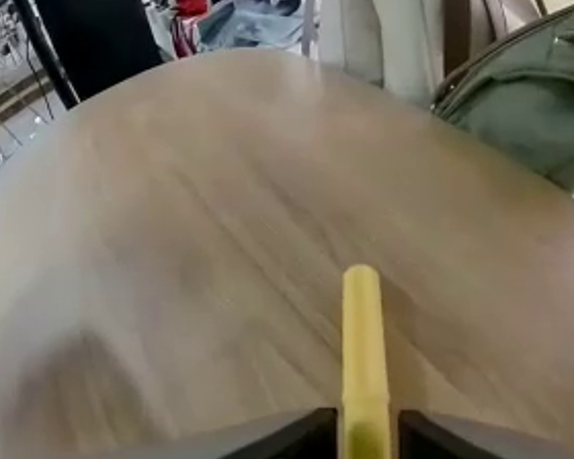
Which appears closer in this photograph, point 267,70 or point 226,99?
point 226,99

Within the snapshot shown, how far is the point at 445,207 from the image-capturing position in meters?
0.179

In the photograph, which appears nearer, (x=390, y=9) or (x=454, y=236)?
(x=454, y=236)

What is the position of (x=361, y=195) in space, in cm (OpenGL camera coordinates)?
(4.9, 2.3, -20.2)

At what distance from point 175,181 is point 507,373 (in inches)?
10.44

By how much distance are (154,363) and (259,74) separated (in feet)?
1.153

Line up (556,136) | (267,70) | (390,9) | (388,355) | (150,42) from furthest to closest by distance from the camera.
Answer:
(150,42), (267,70), (390,9), (556,136), (388,355)

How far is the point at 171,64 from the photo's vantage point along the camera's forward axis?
49.8cm

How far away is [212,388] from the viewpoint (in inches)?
5.47

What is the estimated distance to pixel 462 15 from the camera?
0.773 ft

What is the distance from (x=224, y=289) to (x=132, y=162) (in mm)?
195

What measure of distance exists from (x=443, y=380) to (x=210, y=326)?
0.120 metres

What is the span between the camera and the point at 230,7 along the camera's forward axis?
2.202 feet

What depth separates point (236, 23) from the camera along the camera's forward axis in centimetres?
62.7

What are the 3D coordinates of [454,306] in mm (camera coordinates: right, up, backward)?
(82, -38, -136)

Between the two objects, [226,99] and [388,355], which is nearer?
[388,355]

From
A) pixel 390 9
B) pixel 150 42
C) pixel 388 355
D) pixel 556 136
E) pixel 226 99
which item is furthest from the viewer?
pixel 150 42

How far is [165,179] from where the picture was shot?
0.867ft

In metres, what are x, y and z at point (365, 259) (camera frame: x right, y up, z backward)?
(0.043, -0.016, -0.167)

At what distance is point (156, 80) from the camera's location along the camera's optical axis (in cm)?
45.4

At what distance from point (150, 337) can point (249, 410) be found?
0.072m

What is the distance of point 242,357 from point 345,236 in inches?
3.49

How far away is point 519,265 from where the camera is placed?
0.459ft
